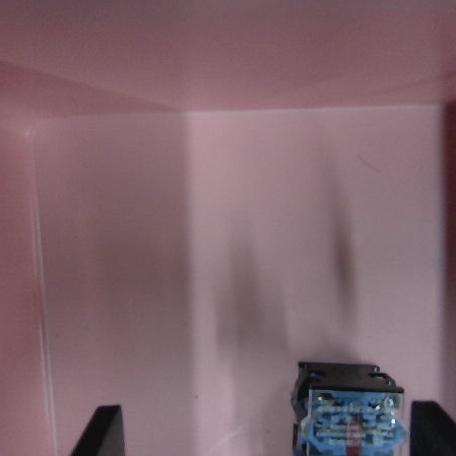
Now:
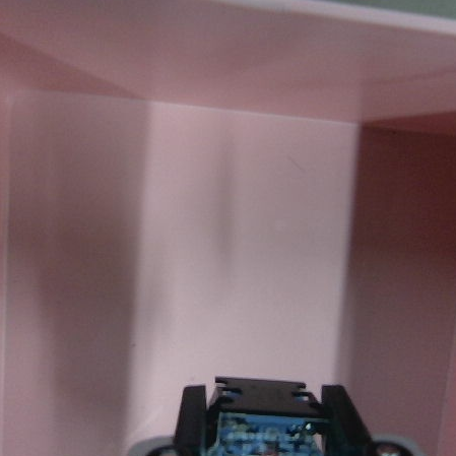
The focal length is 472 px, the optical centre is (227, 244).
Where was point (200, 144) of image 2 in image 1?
[249, 154]
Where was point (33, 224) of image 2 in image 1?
[69, 269]
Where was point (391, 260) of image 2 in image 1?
out of view
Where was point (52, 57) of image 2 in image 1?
[60, 76]
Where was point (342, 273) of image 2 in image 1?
[438, 290]
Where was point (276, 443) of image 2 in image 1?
moved
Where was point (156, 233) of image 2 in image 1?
[208, 263]
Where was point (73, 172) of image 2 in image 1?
[107, 204]
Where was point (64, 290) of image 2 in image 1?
[111, 340]
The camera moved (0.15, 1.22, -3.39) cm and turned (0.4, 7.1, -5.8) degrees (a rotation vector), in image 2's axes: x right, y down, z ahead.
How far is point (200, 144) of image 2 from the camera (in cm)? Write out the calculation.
Match in image 1: (249, 154)
Lens distortion: small
With the camera's turn undone = (249, 154) rotated by (-0.4, -7.1, 5.8) degrees = (199, 157)
Disparity in y = 157 - 144 = 13 px
Pixels from centre = 157 - 244 = -87 px
Depth = (focal length * move down - pixels from centre * move ahead) / disparity = (472 * 1.22 - (-87) * (-3.39)) / 13 = (575.84 - 294.93) / 13 = 280.91 / 13 = 21.6 cm
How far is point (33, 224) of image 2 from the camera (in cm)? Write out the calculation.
Match in image 1: (69, 269)
Lens distortion: small
With the camera's turn undone = (69, 269) rotated by (-0.4, -7.1, 5.8) degrees = (-1, 254)
Disparity in x = -1 - 33 = -34 px
Pixels from centre = -1 - 227 = -228 px
Depth = (focal length * move right - pixels from centre * move ahead) / disparity = (472 * 0.15 - (-228) * (-3.39)) / (-34) = (70.8 - 772.92) / (-34) = -702.12 / (-34) = 20.7 cm
